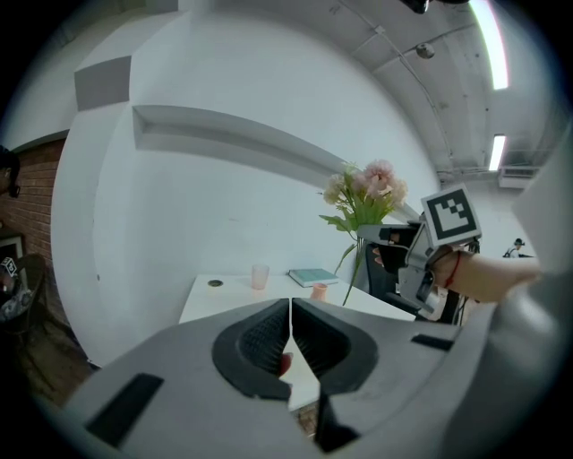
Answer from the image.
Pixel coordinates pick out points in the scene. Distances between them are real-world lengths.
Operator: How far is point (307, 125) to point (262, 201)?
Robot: I'd say 46.8 cm.
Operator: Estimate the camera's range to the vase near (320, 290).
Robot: Close to 37.2 cm.
